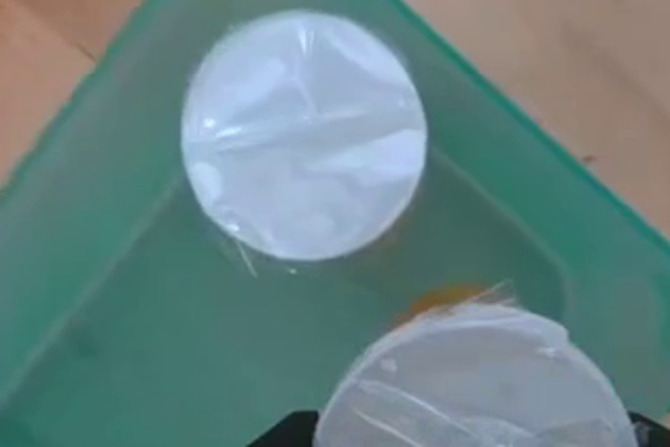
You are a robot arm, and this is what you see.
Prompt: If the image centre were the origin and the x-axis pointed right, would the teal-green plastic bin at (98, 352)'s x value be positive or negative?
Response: Negative.

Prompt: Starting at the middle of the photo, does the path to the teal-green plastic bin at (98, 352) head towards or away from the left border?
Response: Towards.

